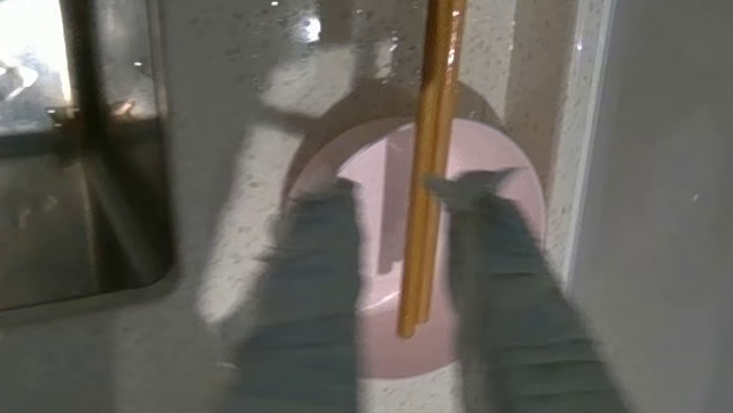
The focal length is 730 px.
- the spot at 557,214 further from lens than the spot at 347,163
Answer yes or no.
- Yes
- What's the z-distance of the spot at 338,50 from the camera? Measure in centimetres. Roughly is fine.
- 31 centimetres
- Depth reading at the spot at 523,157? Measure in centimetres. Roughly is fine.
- 32 centimetres
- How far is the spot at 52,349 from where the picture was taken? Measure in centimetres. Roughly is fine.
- 30 centimetres
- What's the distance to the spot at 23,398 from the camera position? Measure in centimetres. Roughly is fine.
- 30 centimetres
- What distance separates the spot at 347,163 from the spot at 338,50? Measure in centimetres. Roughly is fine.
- 5 centimetres
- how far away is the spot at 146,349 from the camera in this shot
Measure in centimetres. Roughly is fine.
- 32 centimetres
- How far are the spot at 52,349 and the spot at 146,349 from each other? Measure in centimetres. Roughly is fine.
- 4 centimetres
